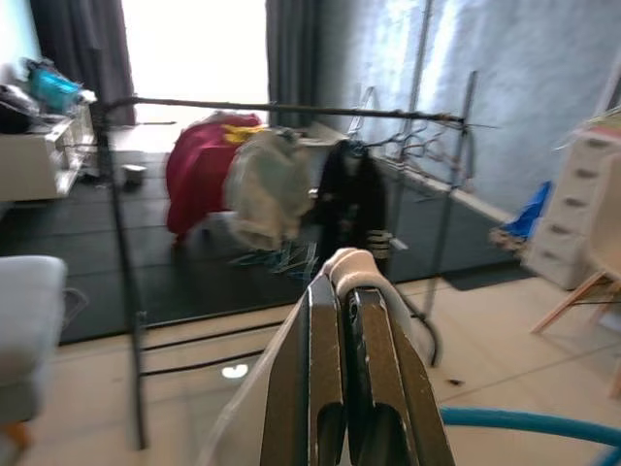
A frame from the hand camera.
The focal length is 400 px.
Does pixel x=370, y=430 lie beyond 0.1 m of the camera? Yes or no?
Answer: no
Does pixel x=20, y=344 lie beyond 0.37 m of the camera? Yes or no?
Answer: yes
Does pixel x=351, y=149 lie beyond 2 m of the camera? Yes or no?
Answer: no
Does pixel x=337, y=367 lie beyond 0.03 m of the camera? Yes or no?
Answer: yes
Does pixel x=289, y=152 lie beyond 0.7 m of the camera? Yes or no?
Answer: yes
